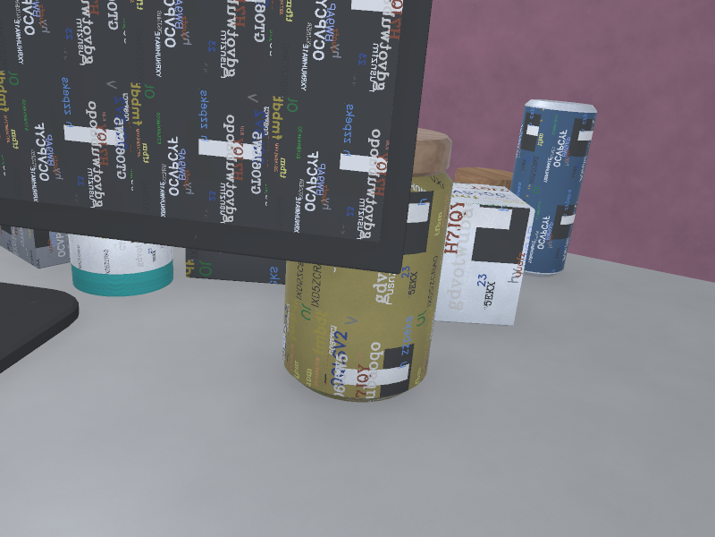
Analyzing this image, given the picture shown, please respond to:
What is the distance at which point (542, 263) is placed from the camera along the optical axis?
1.490ft

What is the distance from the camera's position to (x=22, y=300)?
1.052ft

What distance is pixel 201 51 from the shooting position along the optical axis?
19.7 centimetres

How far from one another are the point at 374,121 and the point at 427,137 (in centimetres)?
5.5

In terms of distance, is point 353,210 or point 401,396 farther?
point 401,396

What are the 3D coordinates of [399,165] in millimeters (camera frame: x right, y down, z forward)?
(15, -36, 201)

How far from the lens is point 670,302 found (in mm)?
431

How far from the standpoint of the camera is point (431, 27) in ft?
2.91

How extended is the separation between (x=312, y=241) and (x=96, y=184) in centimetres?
8.5

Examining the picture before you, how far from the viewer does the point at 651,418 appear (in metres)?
0.28

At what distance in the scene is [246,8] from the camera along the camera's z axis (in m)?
0.19

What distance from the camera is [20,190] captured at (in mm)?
223

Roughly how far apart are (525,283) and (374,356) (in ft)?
0.75

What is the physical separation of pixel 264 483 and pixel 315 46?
15.6cm

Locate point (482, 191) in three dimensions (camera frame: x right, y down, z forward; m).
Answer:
(0.082, -0.051, 0.379)

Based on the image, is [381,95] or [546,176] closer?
[381,95]

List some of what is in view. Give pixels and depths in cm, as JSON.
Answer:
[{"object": "can", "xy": [551, 176], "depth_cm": 43.2}]

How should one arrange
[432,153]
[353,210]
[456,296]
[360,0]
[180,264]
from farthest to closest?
[180,264] → [456,296] → [432,153] → [353,210] → [360,0]
